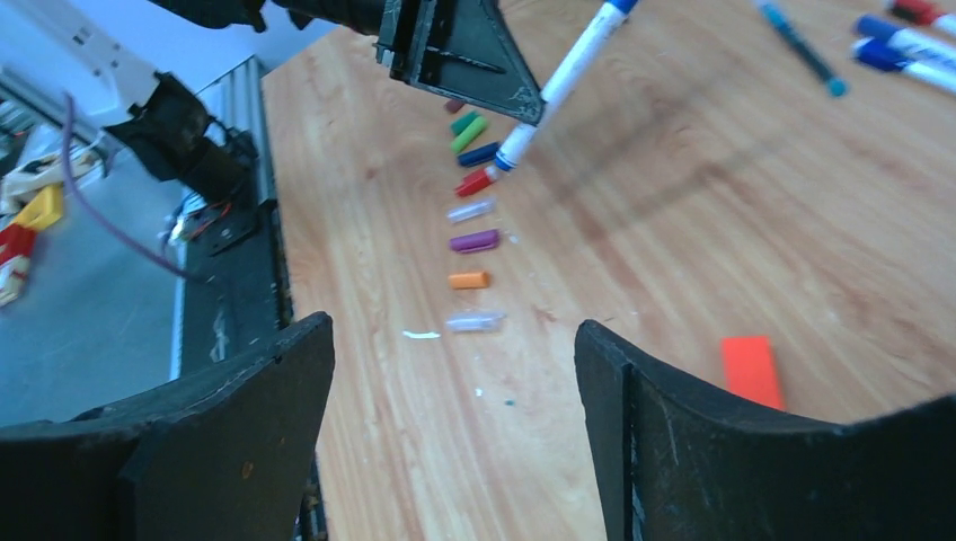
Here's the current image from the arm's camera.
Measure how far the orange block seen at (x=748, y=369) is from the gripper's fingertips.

Roughly 8.0 in

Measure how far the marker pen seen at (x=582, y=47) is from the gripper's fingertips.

Roughly 8.0 in

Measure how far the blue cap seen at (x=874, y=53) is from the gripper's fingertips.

Roughly 15.0 in

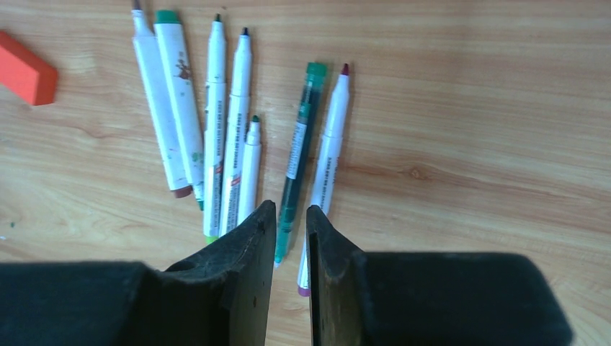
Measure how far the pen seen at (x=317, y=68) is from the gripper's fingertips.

Roughly 2.7 in

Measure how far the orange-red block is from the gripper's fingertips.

Roughly 7.2 in

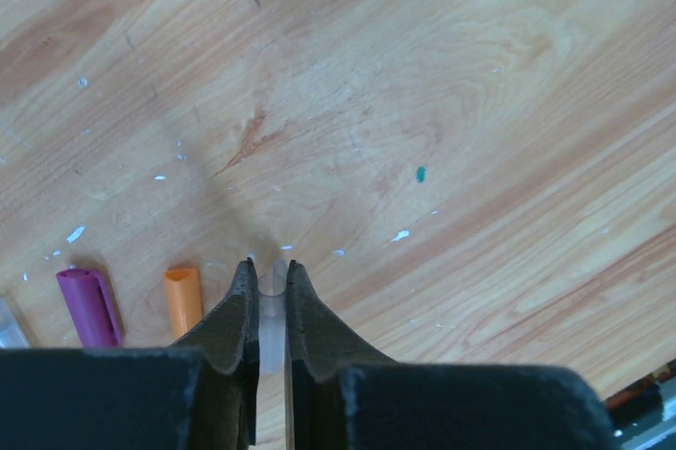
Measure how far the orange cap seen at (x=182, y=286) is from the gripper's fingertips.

Roughly 1.4 in

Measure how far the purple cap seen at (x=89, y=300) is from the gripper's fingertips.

Roughly 2.7 in

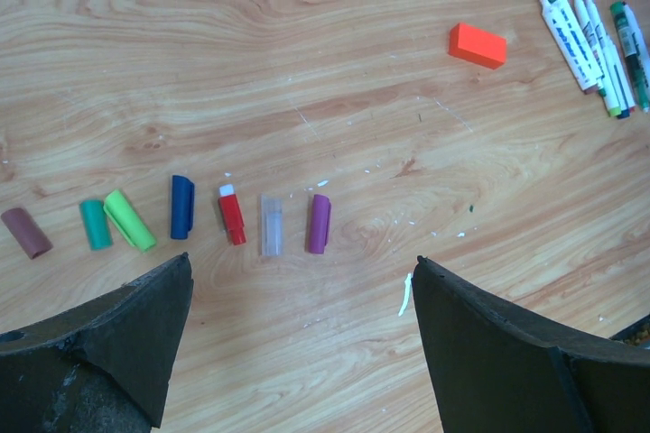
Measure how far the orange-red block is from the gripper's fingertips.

Roughly 11.5 in

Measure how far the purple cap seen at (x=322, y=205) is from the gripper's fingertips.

Roughly 5.3 in

